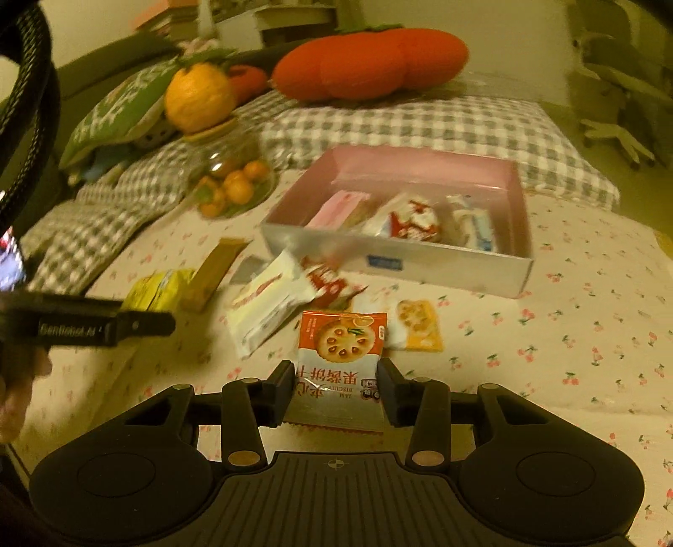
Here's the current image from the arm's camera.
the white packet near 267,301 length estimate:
8.5 centimetres
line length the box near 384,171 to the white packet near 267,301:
26.4 centimetres
